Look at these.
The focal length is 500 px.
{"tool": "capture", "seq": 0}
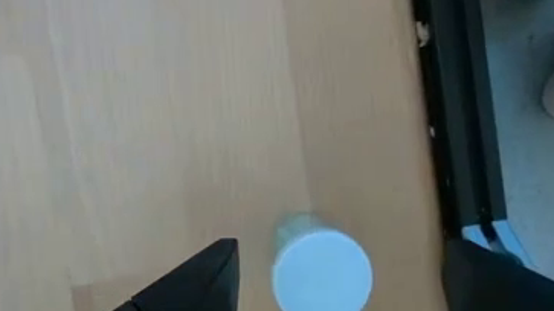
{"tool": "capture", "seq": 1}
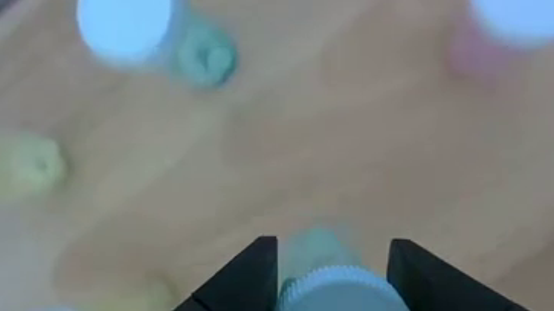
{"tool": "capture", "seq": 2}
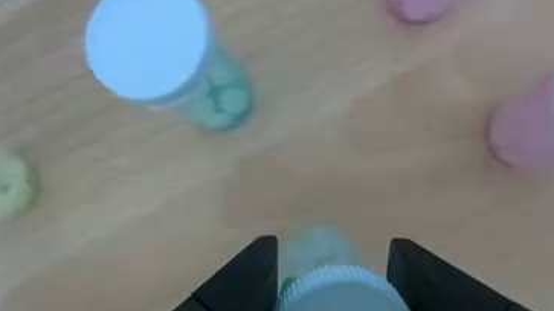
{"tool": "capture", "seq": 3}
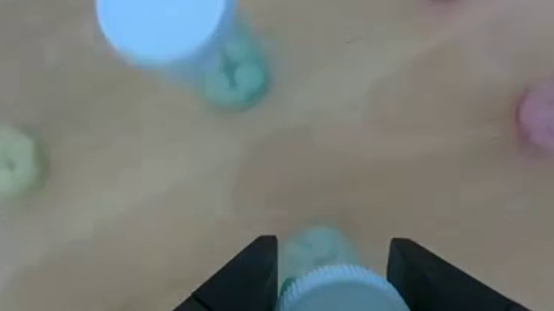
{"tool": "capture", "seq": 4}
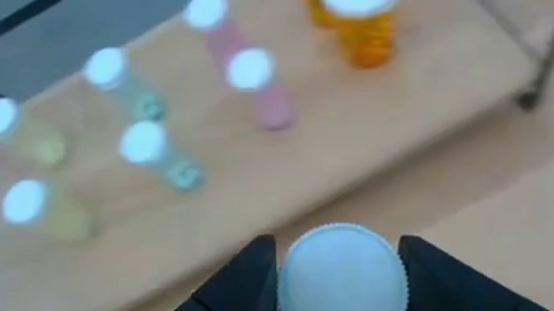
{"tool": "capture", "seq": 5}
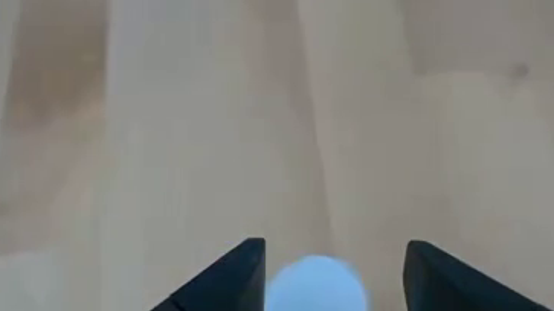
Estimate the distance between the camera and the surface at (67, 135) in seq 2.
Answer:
17.2 centimeters or so.
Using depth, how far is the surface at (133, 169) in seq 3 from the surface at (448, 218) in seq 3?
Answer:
~10.0 centimeters
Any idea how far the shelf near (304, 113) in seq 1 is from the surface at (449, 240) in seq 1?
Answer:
Around 6.9 centimeters.
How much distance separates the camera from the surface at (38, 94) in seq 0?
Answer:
That's 18.5 centimeters.
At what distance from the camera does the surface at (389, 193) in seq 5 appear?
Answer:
It's 19.6 centimeters away.
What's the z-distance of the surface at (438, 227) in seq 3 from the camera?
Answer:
The surface at (438, 227) in seq 3 sits about 14.6 centimeters away.
